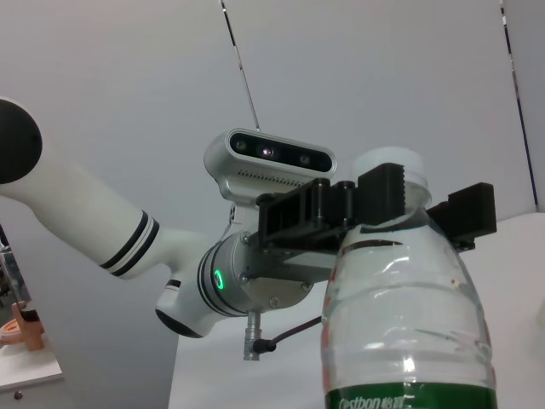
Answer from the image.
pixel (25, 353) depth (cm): 152.6
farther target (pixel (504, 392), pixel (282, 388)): pixel (282, 388)
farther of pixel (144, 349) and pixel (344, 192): pixel (144, 349)
